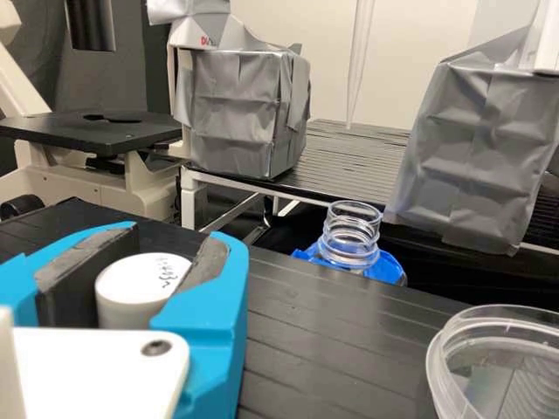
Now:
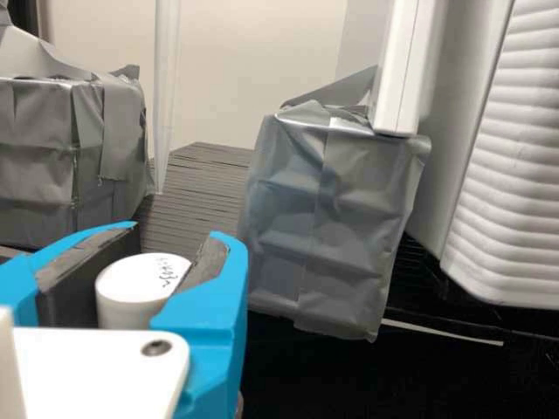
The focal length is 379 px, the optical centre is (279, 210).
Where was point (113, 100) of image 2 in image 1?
[297, 68]
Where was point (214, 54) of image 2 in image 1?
[335, 38]
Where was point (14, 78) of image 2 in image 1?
[240, 51]
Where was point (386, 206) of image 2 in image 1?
[539, 135]
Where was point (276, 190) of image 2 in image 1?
[441, 124]
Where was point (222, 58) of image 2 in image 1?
[342, 40]
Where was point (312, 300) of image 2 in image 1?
[462, 216]
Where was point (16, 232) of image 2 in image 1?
[229, 164]
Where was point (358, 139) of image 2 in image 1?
[519, 79]
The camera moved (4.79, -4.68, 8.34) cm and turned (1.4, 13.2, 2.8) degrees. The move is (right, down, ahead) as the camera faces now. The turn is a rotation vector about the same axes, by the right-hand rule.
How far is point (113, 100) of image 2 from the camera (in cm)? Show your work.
Same point in image 1: (297, 68)
Lens distortion: small
Corrected for the turn = (297, 68) rotated by (-1.4, -13.2, -2.8) degrees = (202, 78)
Shift in x = 202 − 113 = 89 px
Pixels from centre = 202 − 279 = -77 px
Depth = (focal length × move right − pixels from centre × move ahead) ÷ shift = (379 × 4.79 − (-77) × 8.34) ÷ 89 = (1815.41 − (-642.18)) ÷ 89 = 2457.59 ÷ 89 = 27.6 cm
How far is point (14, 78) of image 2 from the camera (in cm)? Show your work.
Same point in image 1: (240, 51)
Lens distortion: small
Corrected for the turn = (240, 51) rotated by (-1.4, -13.2, -2.8) degrees = (141, 58)
Shift in x = 141 − 14 = 127 px
Pixels from centre = 141 − 279 = -138 px
Depth = (focal length × move right − pixels from centre × move ahead) ÷ shift = (379 × 4.79 − (-138) × 8.34) ÷ 127 = (1815.41 − (-1150.92)) ÷ 127 = 2966.33 ÷ 127 = 23.4 cm
